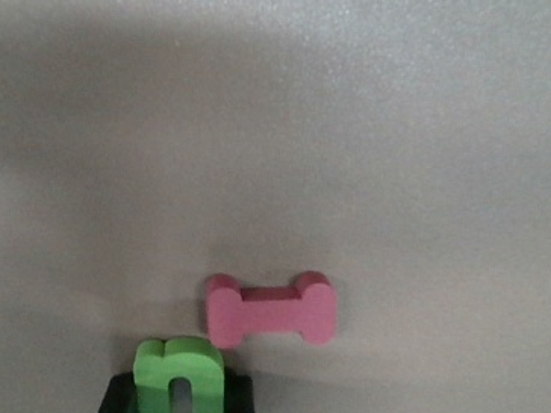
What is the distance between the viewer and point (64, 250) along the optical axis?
0.140m

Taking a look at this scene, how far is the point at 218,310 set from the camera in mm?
142

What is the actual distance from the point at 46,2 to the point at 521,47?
10.9cm

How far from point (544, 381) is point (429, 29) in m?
0.101

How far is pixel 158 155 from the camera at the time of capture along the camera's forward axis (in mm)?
137

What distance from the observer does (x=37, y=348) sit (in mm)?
146

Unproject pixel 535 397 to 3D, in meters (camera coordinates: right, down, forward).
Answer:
(0.071, 0.052, 0.169)

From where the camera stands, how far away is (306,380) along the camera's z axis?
15.8 cm

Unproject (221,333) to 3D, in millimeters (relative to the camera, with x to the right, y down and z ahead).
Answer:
(-13, 31, 144)

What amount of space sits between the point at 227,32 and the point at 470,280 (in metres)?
0.088

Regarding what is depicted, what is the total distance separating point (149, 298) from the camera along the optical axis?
146 mm

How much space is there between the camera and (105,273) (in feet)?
0.469

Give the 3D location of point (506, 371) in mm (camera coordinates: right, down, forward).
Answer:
(62, 45, 165)

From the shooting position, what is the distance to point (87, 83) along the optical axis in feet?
0.426

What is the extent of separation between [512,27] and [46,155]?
112mm

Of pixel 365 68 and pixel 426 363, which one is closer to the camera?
pixel 365 68

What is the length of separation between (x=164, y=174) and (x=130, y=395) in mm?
56

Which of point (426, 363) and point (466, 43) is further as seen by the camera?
point (426, 363)

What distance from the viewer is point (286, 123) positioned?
0.454 ft

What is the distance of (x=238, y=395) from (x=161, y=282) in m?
0.034

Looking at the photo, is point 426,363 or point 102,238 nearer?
point 102,238
